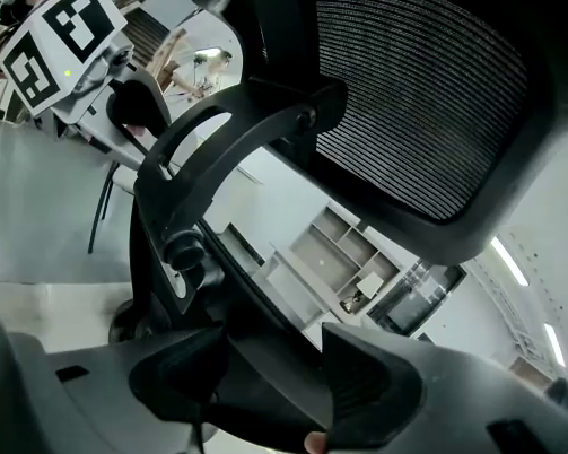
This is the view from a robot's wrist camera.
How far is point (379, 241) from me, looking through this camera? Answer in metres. Somewhere near 1.46 m.
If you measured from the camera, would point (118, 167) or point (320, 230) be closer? Point (118, 167) is closer.
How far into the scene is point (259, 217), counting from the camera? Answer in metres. Roughly 1.96 m from the viewpoint.
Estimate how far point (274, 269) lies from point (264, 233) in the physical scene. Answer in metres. 0.42 m
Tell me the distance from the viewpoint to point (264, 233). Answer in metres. The camera is 1.89 m from point (264, 233).
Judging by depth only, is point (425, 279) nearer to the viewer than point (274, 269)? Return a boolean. False
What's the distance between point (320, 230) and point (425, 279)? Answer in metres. I get 3.87 m.
